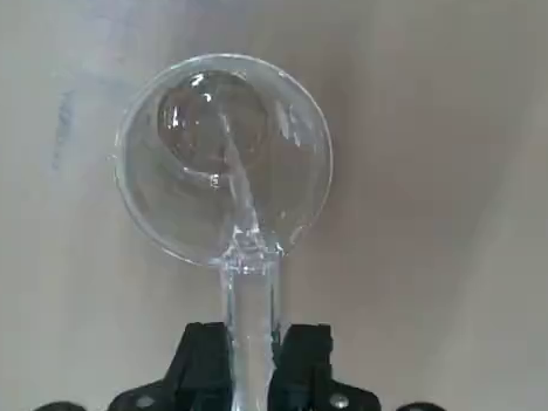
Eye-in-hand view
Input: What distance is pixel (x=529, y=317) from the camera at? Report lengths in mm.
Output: It's 325 mm away.
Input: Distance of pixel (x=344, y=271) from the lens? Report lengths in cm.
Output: It's about 29.0 cm away.
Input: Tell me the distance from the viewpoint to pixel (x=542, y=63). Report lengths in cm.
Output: Somewhere near 26.6 cm.
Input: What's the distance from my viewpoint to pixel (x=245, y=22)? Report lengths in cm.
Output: 23.5 cm, roughly.
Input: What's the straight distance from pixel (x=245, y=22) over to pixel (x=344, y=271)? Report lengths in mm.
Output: That's roughly 159 mm.
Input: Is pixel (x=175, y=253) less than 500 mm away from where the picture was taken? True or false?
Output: True.
